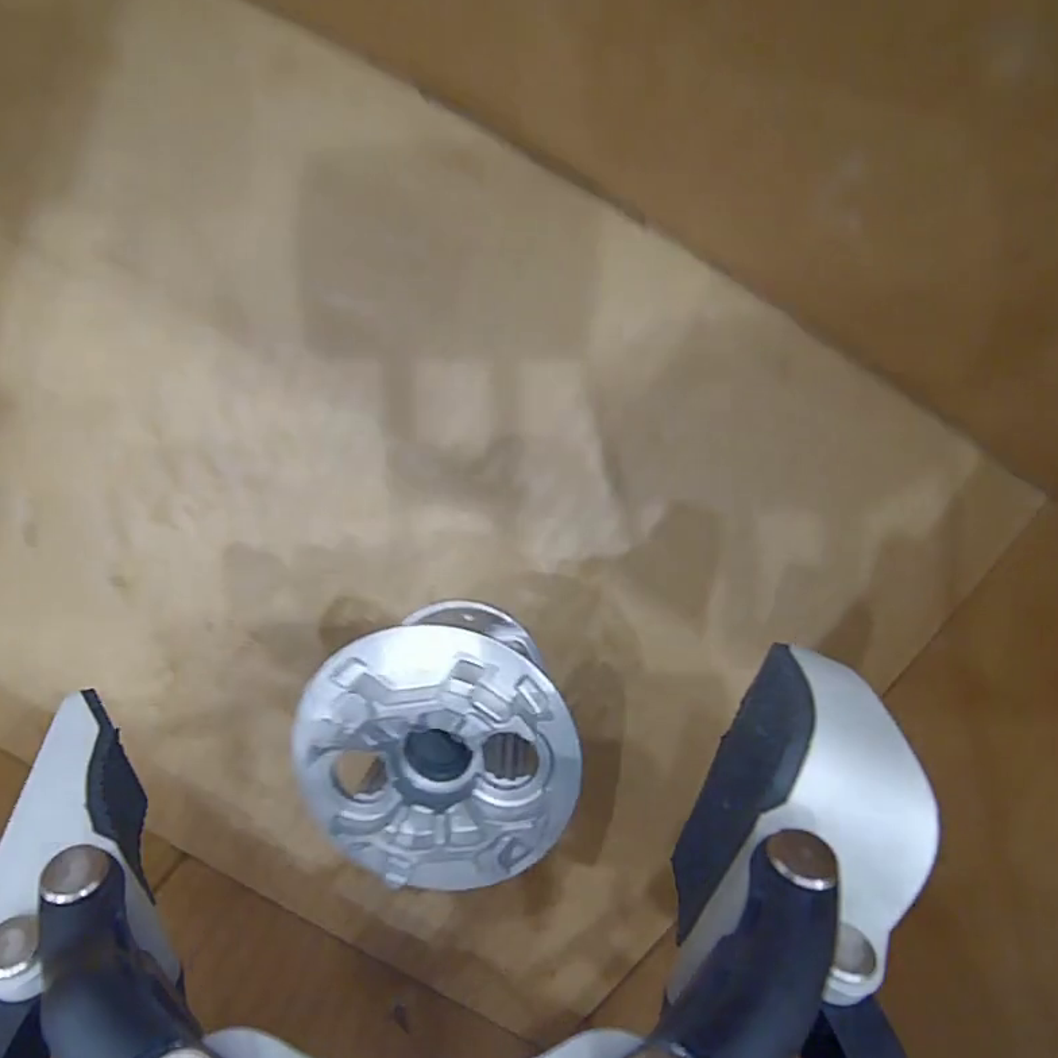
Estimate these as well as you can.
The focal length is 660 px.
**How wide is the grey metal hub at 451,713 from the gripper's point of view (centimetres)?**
Maybe 5.9 centimetres.

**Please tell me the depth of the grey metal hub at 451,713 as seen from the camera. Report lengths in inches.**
It's roughly 5.1 inches from the lens.

